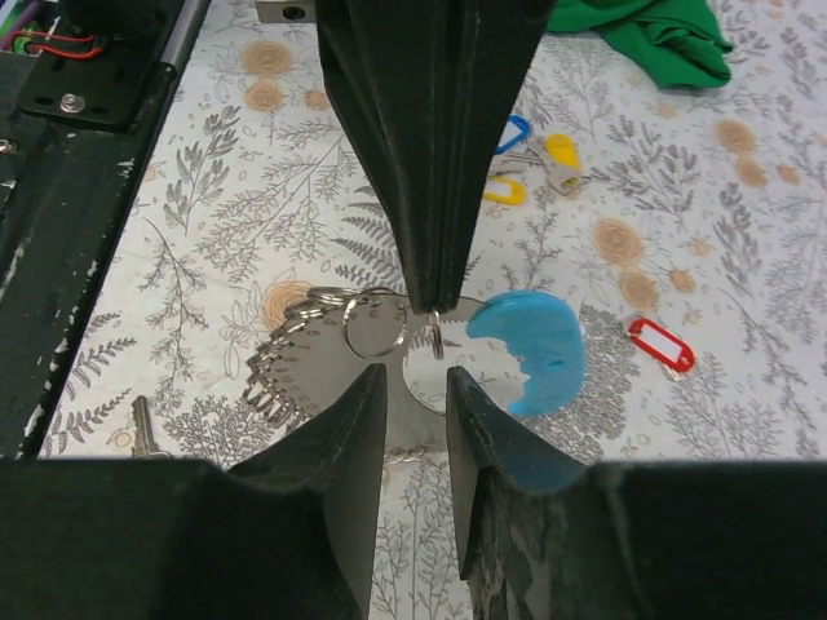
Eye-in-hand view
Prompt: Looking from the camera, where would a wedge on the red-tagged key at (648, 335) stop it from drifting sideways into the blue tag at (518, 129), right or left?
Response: left

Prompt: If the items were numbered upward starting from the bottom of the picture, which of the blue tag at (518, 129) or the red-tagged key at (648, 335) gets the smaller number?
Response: the red-tagged key

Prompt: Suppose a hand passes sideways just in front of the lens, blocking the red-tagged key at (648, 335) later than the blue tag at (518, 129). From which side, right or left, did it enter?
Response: left

